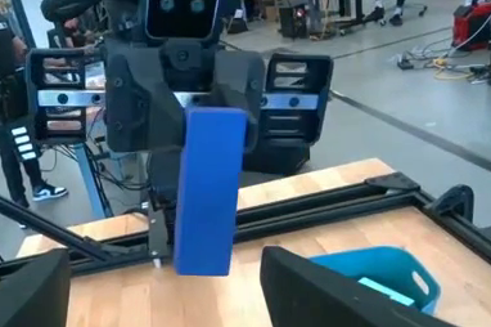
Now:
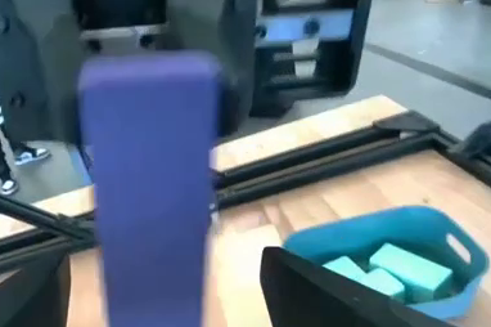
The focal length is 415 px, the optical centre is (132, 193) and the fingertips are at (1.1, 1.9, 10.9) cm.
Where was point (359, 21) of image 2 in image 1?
[322, 101]
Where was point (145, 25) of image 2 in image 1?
[196, 92]
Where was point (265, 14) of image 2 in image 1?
[267, 92]
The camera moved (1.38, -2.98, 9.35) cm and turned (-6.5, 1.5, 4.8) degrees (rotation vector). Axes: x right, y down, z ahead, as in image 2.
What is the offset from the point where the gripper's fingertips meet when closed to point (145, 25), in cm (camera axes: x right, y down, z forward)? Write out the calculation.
Same point in image 1: (196, 92)
Lens distortion: too large to triangulate
Depth ≈ 15.7 cm
Right of the camera = (x − centre x) × depth ÷ focal length = (145 − 132) × 15.7 ÷ 415 = 0.5 cm
Down from the camera = (y − centre y) × depth ÷ focal length = (25 − 193) × 15.7 ÷ 415 = -6.4 cm
Offset = (right, down, depth) − fingertips = (0.5, -6.4, 15.7) − (1.1, 1.9, 10.9) = (-0.6, -8.3, 4.8) cm
Between the fingers? no
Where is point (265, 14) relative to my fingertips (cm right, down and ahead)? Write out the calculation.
Same point in image 1: (267, 92)
Lens distortion: small
With the camera's turn undone = (267, 92) rotated by (6.5, -1.5, -4.8) degrees = (249, 31)
Shift in y = 31 − 14 = 17 px
Pixels from centre = 31 − 193 = -162 px
Depth = (focal length × move down − pixels from centre × move ahead) ÷ shift = (415 × (-2.98) − (-162) × 9.35) ÷ 17 = (-1236.7 − (-1514.7)) ÷ 17 = 278 ÷ 17 = 16.4 cm
Right of the camera = (x − centre x) × depth ÷ focal length = (265 − 132) × 16.4 ÷ 415 = 5.3 cm
Down from the camera = (y − centre y) × depth ÷ focal length = (14 − 193) × 16.4 ÷ 415 = -7.1 cm
Offset = (right, down, depth) − fingertips = (5.3, -7.1, 16.4) − (1.1, 1.9, 10.9) = (4.2, -9.0, 5.5) cm
Between the fingers? no
